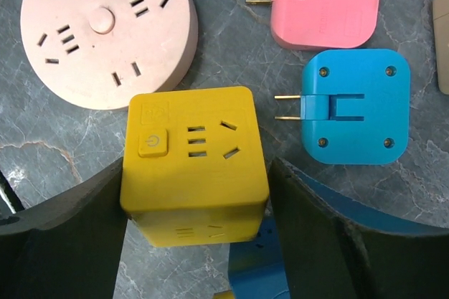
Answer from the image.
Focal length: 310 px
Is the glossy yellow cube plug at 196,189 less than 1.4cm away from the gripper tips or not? no
